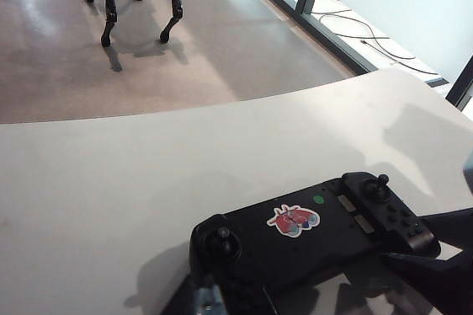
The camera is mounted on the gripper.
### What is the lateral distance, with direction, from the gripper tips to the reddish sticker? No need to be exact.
Right by 6 centimetres.

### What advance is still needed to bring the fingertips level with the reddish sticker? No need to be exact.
Around 21 centimetres.

